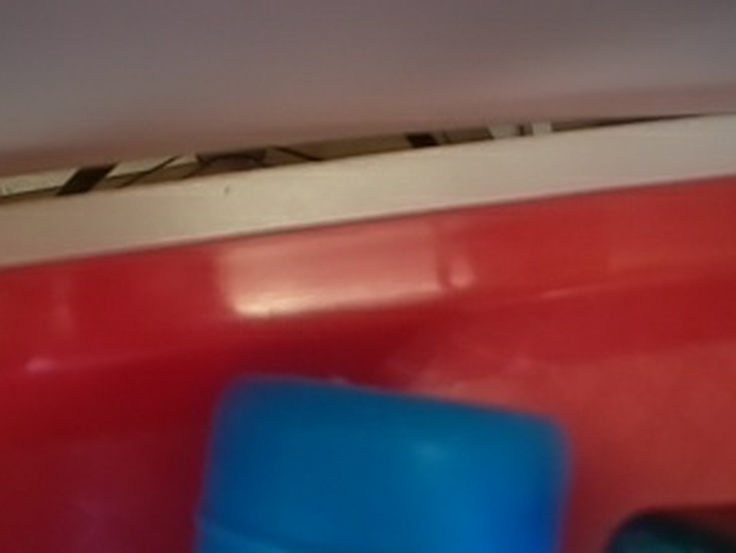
**Question:** Estimate the distance between the camera and the spot at pixel 615,373. In millimetres, please. Just the number.
**Answer:** 110

**Question:** Let me know the depth of the spot at pixel 675,370. In millimetres, please. Just the number.
**Answer:** 112

**Question:** Not the pixel distance, the real one: how far is the spot at pixel 608,246 from the spot at pixel 615,373 in millimetres? Just the number.
**Answer:** 17

**Question:** what is distance of the spot at pixel 541,378 to the camera
In millimetres, please. Just the number.
**Answer:** 108

**Question:** What is the distance between the spot at pixel 685,296 and the spot at pixel 675,370, measured point to point in millimetres? Just the number.
**Answer:** 10

**Question:** Tell me how far into the scene the spot at pixel 608,246 sits, measured from the camera. In millimetres, please. Just the number.
**Answer:** 111

**Question:** Estimate the camera's range to the spot at pixel 685,296. In millimetres, please. Just the number.
**Answer:** 113

